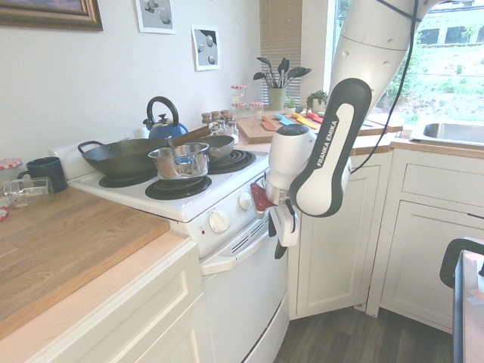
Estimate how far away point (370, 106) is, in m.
0.48
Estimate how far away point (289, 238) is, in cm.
67.5
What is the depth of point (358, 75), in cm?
46.6
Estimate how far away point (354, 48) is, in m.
0.46
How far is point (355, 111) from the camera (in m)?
0.47
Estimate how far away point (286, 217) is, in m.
0.66
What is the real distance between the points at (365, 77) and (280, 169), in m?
0.25
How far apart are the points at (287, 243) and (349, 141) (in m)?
0.29
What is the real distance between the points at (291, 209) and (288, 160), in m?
0.11
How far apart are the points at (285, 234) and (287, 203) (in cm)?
7.1
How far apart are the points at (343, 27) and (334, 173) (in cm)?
23.6
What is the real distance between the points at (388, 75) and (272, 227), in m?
0.50
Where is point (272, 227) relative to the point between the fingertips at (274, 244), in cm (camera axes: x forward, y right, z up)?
1.7, -0.5, 4.6
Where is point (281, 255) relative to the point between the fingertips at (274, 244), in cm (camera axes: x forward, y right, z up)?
-4.3, 1.3, -2.1
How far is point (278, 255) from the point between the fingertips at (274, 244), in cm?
5.1
